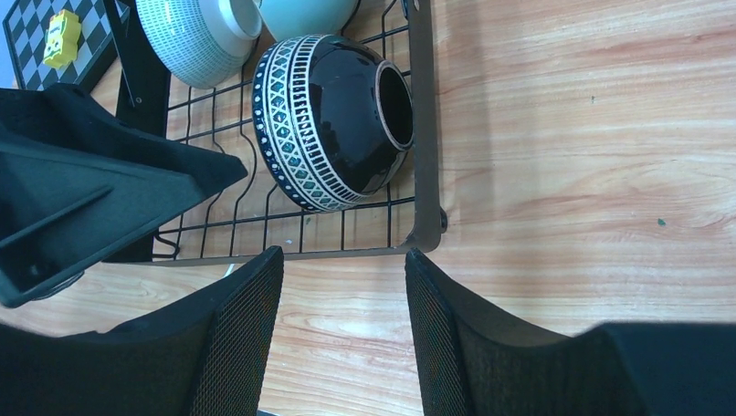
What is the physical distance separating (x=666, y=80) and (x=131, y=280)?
494 millimetres

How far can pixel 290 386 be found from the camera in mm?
306

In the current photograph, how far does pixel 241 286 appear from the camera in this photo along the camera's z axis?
0.326 ft

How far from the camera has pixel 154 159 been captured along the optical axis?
221mm

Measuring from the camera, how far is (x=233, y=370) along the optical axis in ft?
0.292

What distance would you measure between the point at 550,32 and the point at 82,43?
57.5cm

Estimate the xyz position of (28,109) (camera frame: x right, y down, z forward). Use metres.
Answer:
(-0.179, -0.052, 0.201)

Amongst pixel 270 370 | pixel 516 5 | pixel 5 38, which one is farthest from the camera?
pixel 5 38

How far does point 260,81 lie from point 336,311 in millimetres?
176

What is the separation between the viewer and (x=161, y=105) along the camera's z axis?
15.25 inches

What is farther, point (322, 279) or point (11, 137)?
point (322, 279)

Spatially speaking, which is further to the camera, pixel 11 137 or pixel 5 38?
pixel 5 38

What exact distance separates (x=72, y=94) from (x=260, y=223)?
0.545ft

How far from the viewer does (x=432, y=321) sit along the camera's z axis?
0.091 m

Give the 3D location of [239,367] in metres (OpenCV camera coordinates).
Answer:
(-0.031, 0.038, 0.093)

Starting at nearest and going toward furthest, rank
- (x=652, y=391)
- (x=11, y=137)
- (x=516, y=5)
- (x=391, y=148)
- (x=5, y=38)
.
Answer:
(x=652, y=391)
(x=11, y=137)
(x=391, y=148)
(x=516, y=5)
(x=5, y=38)

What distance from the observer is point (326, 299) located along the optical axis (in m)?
0.304

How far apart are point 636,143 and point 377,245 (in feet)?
0.566

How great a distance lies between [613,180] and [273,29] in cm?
23.2

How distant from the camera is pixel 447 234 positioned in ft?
0.881

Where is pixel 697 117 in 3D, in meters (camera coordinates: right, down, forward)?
(0.180, -0.050, 0.216)

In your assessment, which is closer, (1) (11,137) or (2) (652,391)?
(2) (652,391)

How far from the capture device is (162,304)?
0.390 metres
